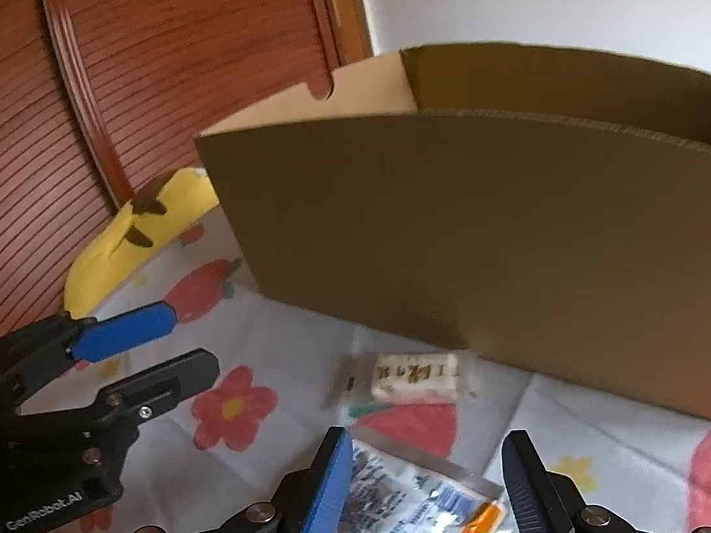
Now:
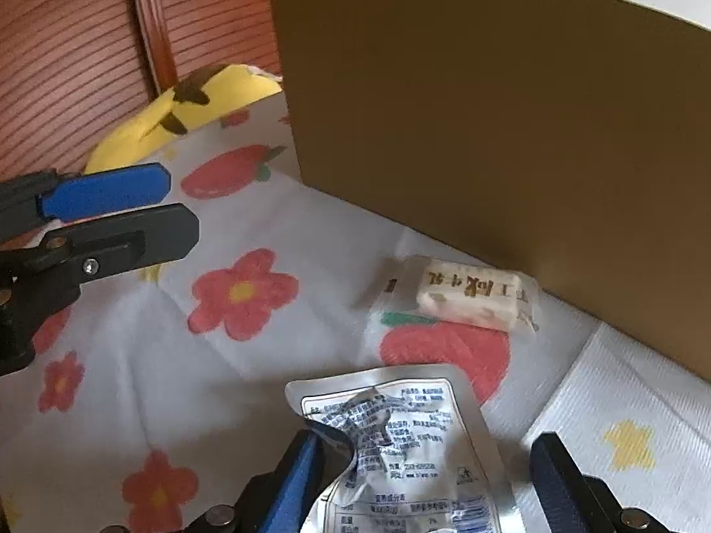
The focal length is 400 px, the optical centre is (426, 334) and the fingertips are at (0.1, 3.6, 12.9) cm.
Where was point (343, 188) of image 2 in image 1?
[298, 296]
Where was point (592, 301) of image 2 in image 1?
[524, 357]
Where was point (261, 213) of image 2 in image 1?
[234, 331]
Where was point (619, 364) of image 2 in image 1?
[555, 408]
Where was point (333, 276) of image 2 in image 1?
[303, 382]
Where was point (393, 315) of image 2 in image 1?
[356, 408]
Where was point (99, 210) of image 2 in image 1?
[117, 350]
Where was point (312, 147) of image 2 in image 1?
[267, 266]
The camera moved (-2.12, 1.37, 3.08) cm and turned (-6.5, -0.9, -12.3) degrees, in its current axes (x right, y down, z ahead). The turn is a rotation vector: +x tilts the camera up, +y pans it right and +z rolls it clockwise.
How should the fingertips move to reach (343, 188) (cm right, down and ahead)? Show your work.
Match in image 1: (298, 296)
Lens distortion: too large to triangulate
Depth by eye ≈ 20.1 cm
Right of the camera ≈ -4.4 cm
Down from the camera ≈ -7.8 cm
From the fingertips = (right, down, depth) − fingertips = (-4.4, -7.8, 20.1) − (0.1, 3.6, 12.9) = (-4.5, -11.4, 7.2) cm
Between the fingers? no
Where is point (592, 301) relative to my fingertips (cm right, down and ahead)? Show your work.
Match in image 1: (524, 357)
Lens distortion: too large to triangulate
Depth by eye ≈ 15.2 cm
Right of the camera ≈ 6.7 cm
Down from the camera ≈ -1.3 cm
From the fingertips = (right, down, depth) − fingertips = (6.7, -1.3, 15.2) − (0.1, 3.6, 12.9) = (6.6, -4.9, 2.3) cm
Between the fingers? no
